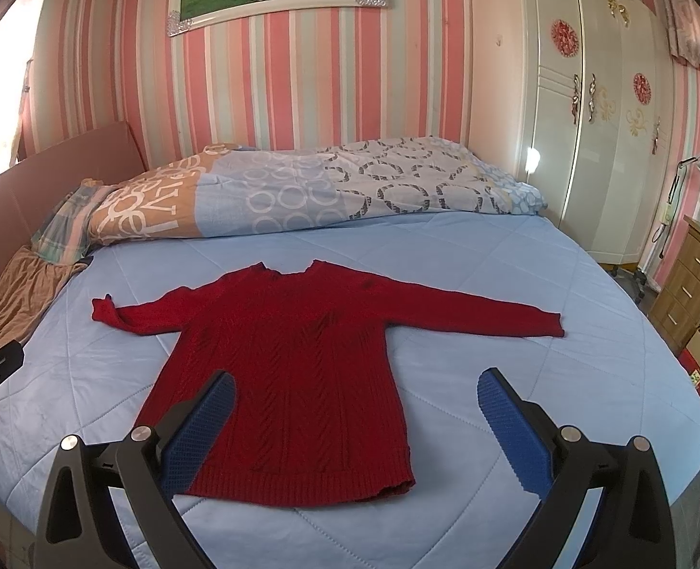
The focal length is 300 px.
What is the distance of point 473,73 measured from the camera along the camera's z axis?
1384 mm

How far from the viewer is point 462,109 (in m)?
1.553

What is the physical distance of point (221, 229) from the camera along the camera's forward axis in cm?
89.1

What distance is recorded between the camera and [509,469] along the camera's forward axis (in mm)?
303

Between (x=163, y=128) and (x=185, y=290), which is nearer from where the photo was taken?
(x=185, y=290)

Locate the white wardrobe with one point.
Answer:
(594,140)

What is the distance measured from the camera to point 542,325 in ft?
1.723

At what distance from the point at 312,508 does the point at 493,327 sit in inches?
17.89

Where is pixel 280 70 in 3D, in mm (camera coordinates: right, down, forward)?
(-409, -1245, 1374)

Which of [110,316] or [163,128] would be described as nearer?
[110,316]

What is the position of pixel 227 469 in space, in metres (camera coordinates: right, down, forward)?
(-0.162, 0.243, 0.313)

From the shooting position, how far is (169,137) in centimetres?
151.6

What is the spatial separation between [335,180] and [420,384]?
74.2 centimetres

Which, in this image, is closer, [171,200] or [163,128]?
[171,200]

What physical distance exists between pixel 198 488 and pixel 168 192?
0.963 metres

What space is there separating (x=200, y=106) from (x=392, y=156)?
1.284 meters

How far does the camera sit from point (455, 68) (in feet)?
4.558

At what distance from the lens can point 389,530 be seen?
0.260m
